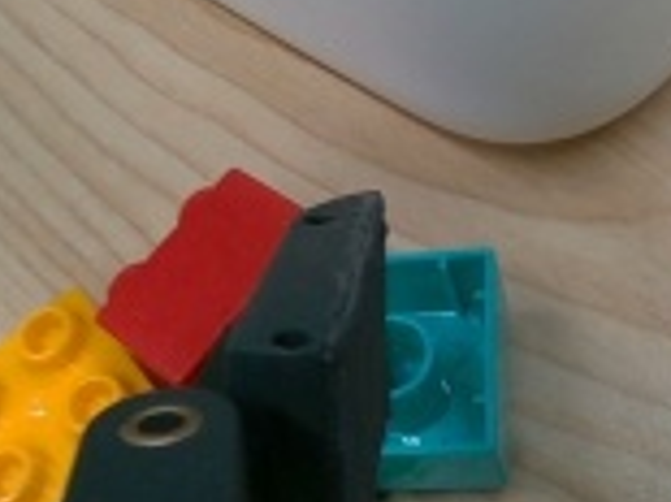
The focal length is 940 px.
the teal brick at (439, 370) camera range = 125mm
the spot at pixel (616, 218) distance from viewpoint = 162mm
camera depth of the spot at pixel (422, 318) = 143mm
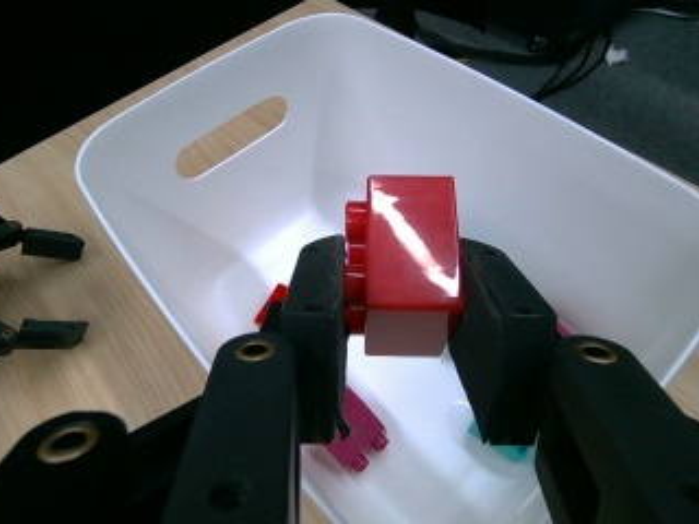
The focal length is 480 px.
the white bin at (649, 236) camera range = 205mm
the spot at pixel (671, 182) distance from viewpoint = 184mm
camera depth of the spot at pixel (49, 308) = 369mm
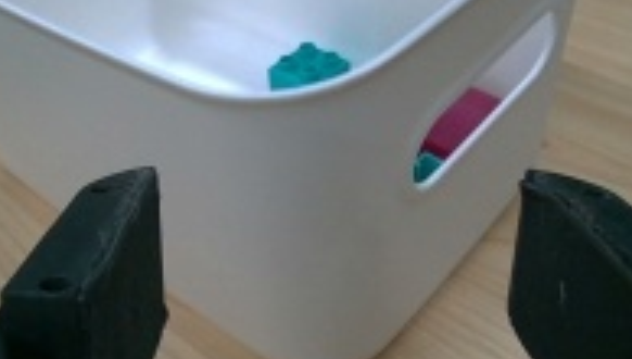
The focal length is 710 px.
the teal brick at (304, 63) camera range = 377mm
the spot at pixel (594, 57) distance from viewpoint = 396mm
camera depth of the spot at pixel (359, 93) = 166mm
